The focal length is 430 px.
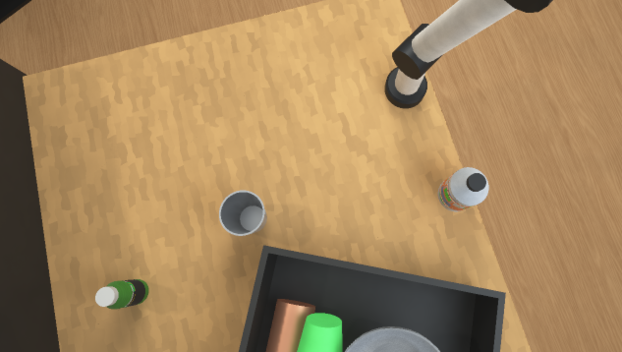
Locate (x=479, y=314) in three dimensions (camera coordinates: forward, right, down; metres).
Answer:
(0.764, 0.300, 0.246)

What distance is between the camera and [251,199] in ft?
2.644

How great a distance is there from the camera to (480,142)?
1620mm

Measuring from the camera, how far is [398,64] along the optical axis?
0.735 m

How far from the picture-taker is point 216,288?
83.4 cm

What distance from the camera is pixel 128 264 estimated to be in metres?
0.853

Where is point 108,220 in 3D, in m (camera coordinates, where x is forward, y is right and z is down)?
(0.871, -0.383, 0.083)

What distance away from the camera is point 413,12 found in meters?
1.741

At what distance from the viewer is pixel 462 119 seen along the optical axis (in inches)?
64.62

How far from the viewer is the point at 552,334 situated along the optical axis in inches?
58.09

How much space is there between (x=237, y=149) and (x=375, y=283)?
375 mm

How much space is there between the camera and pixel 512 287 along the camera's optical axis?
151.3 centimetres

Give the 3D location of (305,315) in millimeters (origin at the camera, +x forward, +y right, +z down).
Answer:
(752, -8, 234)
